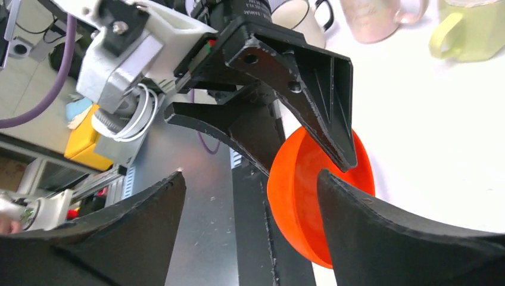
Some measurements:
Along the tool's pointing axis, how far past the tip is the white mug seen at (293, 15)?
15.6 in
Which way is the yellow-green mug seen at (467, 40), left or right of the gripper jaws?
right
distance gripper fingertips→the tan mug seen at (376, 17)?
15.5 in
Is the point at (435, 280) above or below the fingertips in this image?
below
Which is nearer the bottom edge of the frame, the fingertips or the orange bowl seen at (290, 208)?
the orange bowl seen at (290, 208)
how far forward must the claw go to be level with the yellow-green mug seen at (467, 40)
8.7 in
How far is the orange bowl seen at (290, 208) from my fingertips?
1.7 in
